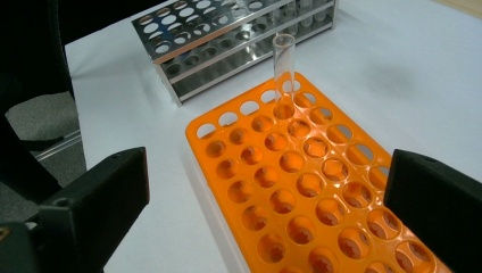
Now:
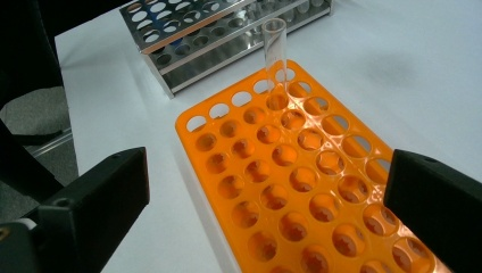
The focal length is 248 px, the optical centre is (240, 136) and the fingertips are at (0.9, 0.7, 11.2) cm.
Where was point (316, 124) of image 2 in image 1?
[321, 133]
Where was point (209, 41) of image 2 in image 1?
[217, 52]
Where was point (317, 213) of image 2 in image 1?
[323, 217]
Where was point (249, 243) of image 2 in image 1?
[258, 245]
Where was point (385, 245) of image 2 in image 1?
[388, 247]
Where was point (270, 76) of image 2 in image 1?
[277, 87]
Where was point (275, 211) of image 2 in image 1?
[283, 214]
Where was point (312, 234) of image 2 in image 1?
[318, 237]
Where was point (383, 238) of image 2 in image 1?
[386, 241]
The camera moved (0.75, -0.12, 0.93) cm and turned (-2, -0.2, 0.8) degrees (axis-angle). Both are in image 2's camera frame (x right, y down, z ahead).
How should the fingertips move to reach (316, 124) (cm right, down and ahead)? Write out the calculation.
Match in image 1: (321, 133)
Lens distortion: small
Corrected for the turn = (321, 133) rotated by (2, 0.2, -0.8) degrees = (322, 123)
Disparity in x = 322 - 316 = 6 px, too small to triangulate
Estimated depth: about 18.7 cm
Right of the camera = (x - centre x) * depth / focal length = (316 - 240) * 18.7 / 248 = 5.7 cm
Down from the camera = (y - centre y) * depth / focal length = (124 - 136) * 18.7 / 248 = -0.9 cm
Offset = (right, down, depth) - fingertips = (5.7, -0.9, 18.7) - (0.9, 0.7, 11.2) = (4.8, -1.6, 7.5) cm
Between the fingers? no
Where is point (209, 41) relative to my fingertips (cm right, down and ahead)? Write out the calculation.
Match in image 1: (217, 52)
Lens distortion: small
Corrected for the turn = (217, 52) rotated by (2, 0.2, -0.8) degrees = (216, 43)
Disparity in x = 216 - 209 = 7 px, too small to triangulate
Estimated depth: about 27.8 cm
Right of the camera = (x - centre x) * depth / focal length = (209 - 240) * 27.8 / 248 = -3.5 cm
Down from the camera = (y - centre y) * depth / focal length = (41 - 136) * 27.8 / 248 = -10.6 cm
Offset = (right, down, depth) - fingertips = (-3.5, -10.6, 27.8) - (0.9, 0.7, 11.2) = (-4.4, -11.3, 16.6) cm
Between the fingers? no
